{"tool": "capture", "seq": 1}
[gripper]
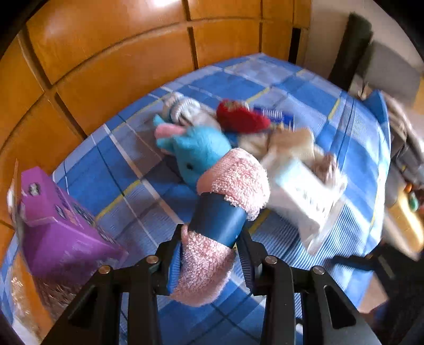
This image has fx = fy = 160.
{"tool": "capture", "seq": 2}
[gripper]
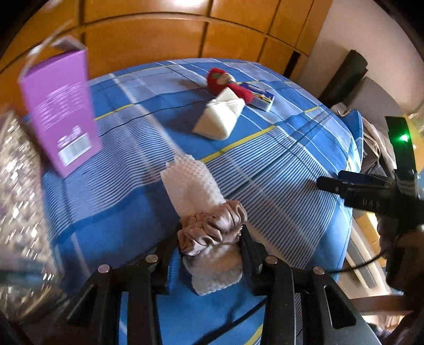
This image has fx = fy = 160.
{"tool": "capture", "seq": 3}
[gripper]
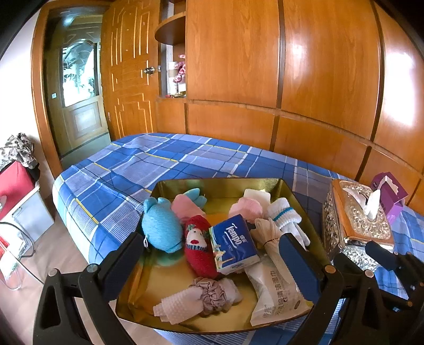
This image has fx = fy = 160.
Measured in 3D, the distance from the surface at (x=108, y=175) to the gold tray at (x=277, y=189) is 19 in.
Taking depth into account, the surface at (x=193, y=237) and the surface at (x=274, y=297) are 5 in apart.
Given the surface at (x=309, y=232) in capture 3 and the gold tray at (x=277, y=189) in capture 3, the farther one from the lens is the gold tray at (x=277, y=189) in capture 3.
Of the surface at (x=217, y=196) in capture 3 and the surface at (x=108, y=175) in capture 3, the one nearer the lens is the surface at (x=217, y=196) in capture 3.
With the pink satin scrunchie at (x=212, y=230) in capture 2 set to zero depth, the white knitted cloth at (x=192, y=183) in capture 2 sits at 1 in.
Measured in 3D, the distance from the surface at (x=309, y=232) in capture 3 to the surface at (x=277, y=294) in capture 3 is 5 in.
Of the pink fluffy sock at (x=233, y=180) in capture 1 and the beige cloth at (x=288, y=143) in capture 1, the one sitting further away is the beige cloth.
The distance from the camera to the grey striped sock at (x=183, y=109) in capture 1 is 9 in.
